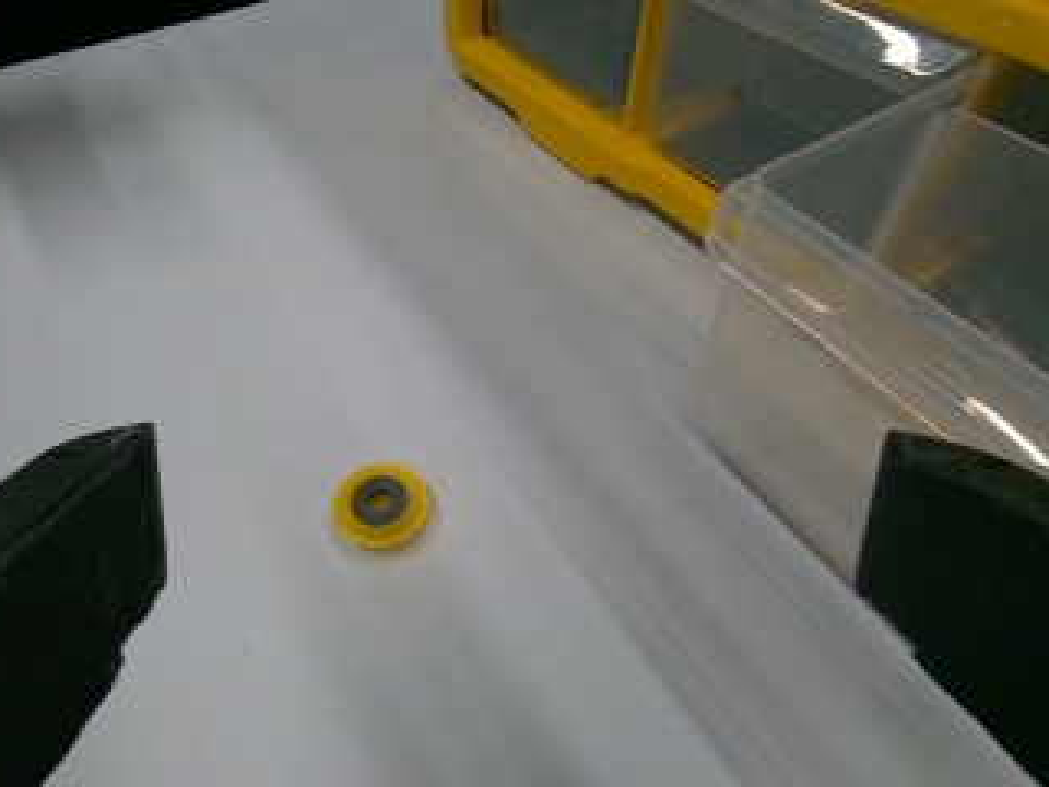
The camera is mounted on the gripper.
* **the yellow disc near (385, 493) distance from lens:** 22.5 cm
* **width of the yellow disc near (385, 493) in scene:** 2.9 cm
